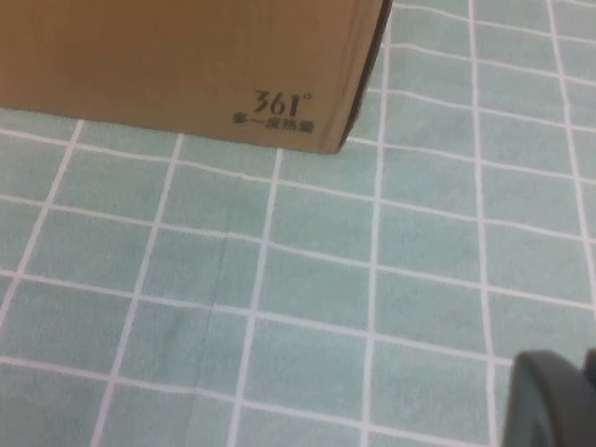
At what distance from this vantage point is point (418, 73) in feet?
1.60

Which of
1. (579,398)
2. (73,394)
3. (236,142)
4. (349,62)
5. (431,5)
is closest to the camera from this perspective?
(579,398)

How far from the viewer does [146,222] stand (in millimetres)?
391

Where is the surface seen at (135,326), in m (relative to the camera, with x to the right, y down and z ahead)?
(-0.066, 0.042, 0.353)

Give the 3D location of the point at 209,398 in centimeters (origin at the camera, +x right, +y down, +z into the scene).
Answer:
(-3.4, 6.8, 33.6)

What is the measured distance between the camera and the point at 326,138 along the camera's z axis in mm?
424

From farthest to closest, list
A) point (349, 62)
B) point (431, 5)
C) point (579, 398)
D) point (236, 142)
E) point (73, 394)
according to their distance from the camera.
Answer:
point (431, 5)
point (236, 142)
point (349, 62)
point (73, 394)
point (579, 398)

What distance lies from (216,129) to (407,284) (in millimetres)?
120

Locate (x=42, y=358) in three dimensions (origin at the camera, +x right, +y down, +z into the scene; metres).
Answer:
(-0.100, 0.053, 0.337)

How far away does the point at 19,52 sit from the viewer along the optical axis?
395 mm

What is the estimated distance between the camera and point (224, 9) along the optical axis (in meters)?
0.37

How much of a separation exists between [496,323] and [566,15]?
9.67 inches

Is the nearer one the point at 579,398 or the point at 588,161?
the point at 579,398

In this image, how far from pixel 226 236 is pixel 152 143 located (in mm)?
67

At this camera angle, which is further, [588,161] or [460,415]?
[588,161]

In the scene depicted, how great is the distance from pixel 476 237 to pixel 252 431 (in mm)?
149

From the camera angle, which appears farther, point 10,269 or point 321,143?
point 321,143

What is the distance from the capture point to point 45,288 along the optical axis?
0.36 m

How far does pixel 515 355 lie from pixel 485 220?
0.247 feet

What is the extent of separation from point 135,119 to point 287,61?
0.278 ft

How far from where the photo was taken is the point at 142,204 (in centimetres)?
39.7

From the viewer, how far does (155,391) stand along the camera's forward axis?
335mm

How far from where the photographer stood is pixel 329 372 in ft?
1.15
